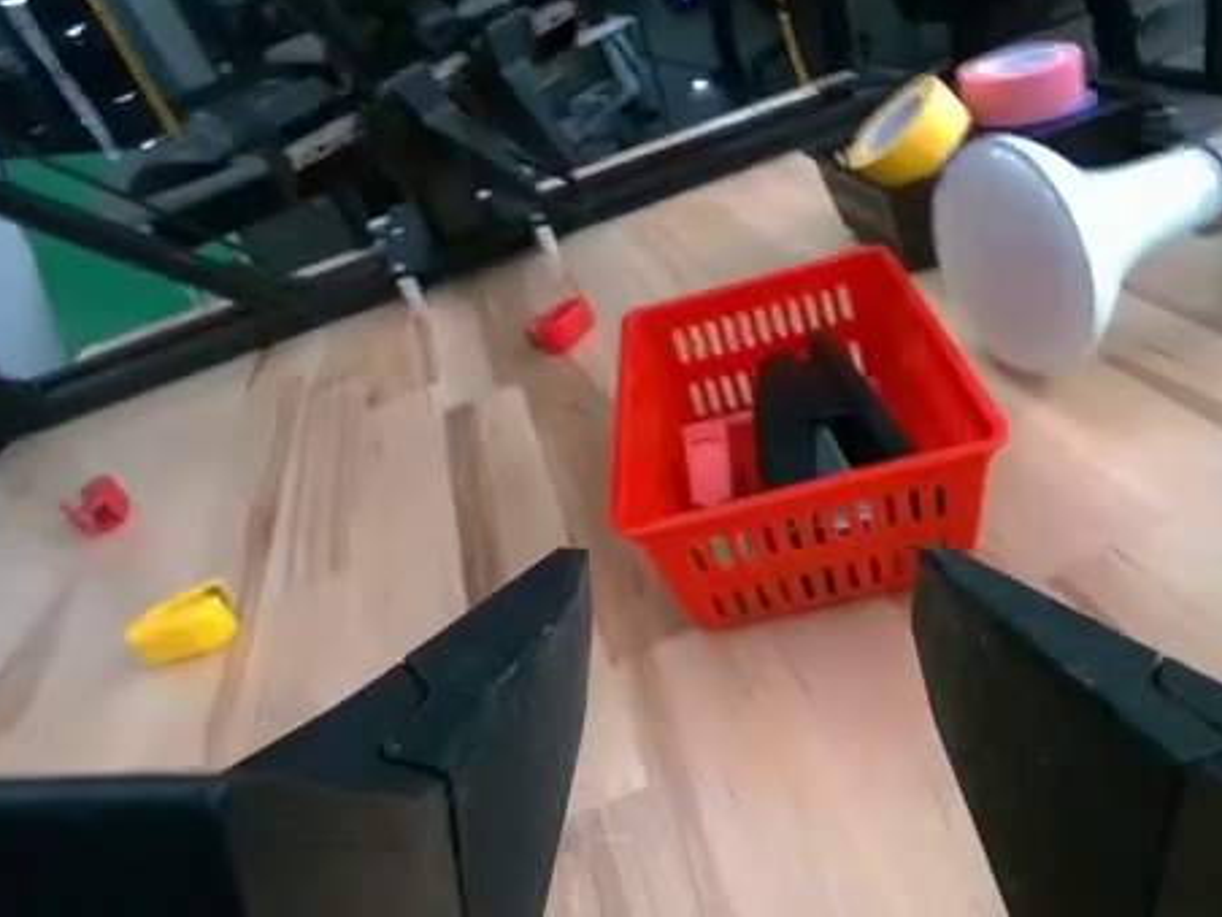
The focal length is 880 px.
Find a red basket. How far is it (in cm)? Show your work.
Position in the image: (777, 553)
Endpoints: (611, 492), (984, 390)
Span in pixels = √((984 − 611)² + (492 − 390)²) = 387 px
Physical span ≈ 11.4 cm
Depth = focal length × physical span / span in pixels = 880 × 11.4 / 387 = 25.9 cm
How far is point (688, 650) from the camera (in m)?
0.29
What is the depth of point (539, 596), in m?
0.09
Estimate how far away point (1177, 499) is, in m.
0.28
